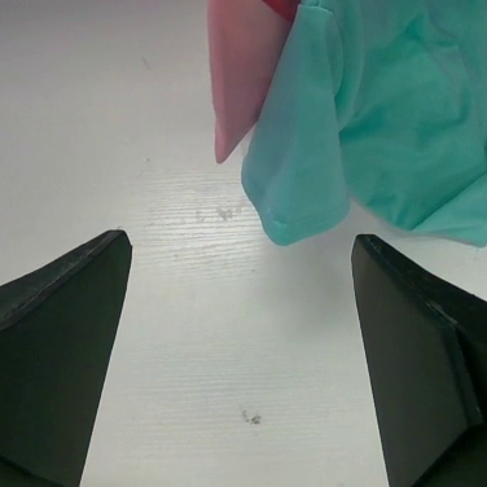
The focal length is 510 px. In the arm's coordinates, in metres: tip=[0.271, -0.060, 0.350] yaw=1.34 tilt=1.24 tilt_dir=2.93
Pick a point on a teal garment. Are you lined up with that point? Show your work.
Teal garment: at (381, 101)
Spot straight below the gripper: (268, 331)
Gap right in the image: about 0.112 m
Gap up in the image: about 0.213 m
Image right, in the arm's axes = (cos(yaw), sin(yaw)) = (cos(1.34), sin(1.34)) = (0.229, 0.973)
Image up, in the arm's axes = (-sin(yaw), cos(yaw)) = (-0.973, 0.229)
Move = gap right * image right + gap up * image up = 0.112 * (0.229, 0.973) + 0.213 * (-0.973, 0.229) = (-0.182, 0.158) m
Target = tip + move = (0.271, -0.060) + (-0.182, 0.158) = (0.089, 0.098) m
Length of the move = sqrt((-0.182)^2 + 0.158^2) = 0.241 m
Lined up (within 0.02 m)? 0.241 >= 0.02, so no
